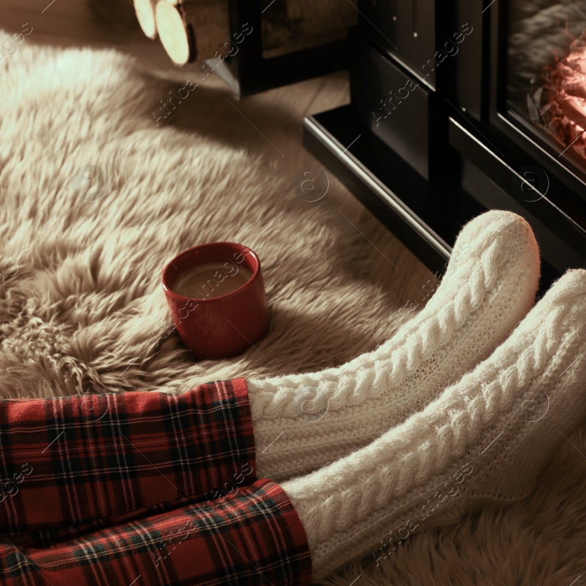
Q: Tell me the distance from the camera to the red ceramic mug seen at (213, 306). Use millimetres.
A: 1079
Q: How wide do my fingers need to spread to hold the red ceramic mug seen at (213, 306), in millimetres?
A: 90
